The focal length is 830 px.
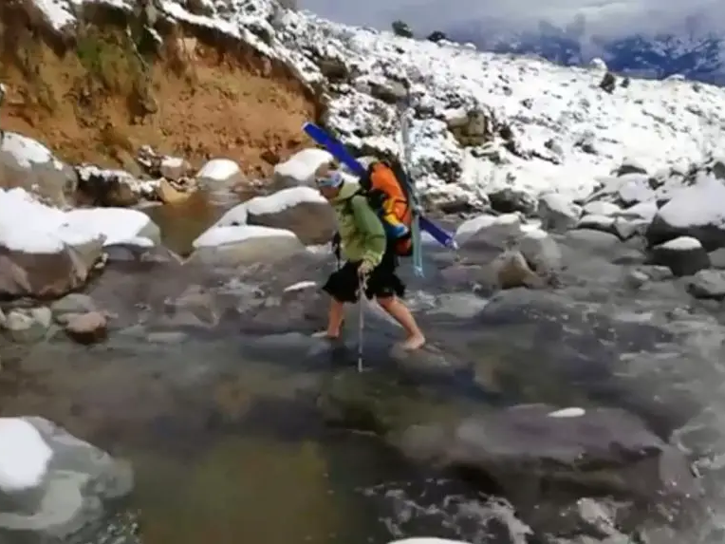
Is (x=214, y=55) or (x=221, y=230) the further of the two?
(x=214, y=55)

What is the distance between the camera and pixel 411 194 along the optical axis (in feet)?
23.4

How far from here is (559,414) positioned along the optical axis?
5295 mm

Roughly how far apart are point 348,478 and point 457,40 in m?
47.1

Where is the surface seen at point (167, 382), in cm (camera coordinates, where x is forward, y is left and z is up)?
(615, 145, -82)

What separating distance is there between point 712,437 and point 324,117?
55.2ft

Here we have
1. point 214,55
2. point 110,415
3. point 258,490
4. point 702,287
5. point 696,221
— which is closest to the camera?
point 258,490

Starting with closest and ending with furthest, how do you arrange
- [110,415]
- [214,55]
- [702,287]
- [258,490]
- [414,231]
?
[258,490]
[110,415]
[414,231]
[702,287]
[214,55]

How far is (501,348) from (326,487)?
9.45 ft

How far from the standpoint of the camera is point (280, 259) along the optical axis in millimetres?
10185

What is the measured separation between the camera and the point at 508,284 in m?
9.28

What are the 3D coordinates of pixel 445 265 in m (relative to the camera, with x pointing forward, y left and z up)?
(10.43, -1.03, 0.08)

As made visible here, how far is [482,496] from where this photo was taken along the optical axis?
453cm

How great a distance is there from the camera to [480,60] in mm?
37978

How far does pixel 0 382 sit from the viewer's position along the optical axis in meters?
6.04

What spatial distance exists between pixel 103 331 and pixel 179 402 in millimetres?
1804

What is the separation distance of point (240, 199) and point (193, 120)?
12.0 feet

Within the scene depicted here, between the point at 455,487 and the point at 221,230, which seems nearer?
the point at 455,487

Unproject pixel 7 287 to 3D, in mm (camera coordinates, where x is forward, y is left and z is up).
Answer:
(7932, 3441, -147)

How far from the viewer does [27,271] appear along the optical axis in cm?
807

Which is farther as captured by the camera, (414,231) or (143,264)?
(143,264)

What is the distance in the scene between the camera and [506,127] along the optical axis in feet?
81.9

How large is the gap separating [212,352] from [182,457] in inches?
77.8
